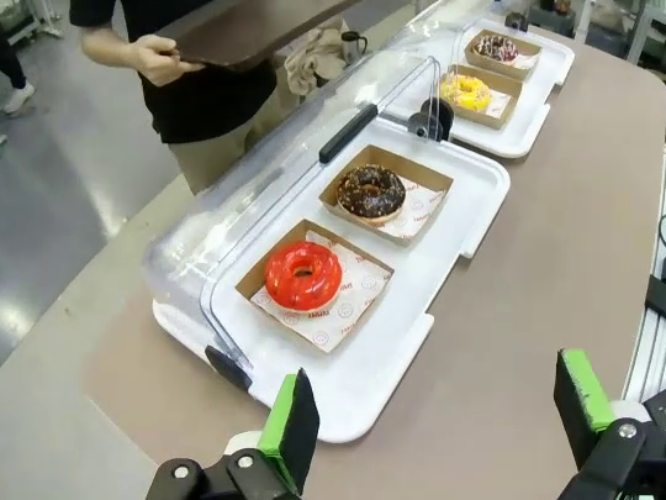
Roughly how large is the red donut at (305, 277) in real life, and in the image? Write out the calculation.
Actual span ~ 9.2 cm
Edges: (263, 276), (342, 276)
Apparent span = 342 - 263 = 79 px
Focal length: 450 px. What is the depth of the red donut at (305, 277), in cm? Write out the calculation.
Depth = focal length * actual span / apparent span = 450 * 9.2 / 79 = 52.4 cm
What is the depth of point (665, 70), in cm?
246.9
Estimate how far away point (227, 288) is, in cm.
52.6
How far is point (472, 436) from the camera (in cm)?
44.0
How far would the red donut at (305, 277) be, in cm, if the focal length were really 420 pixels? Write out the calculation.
Depth = focal length * actual span / apparent span = 420 * 9.2 / 79 = 48.9 cm
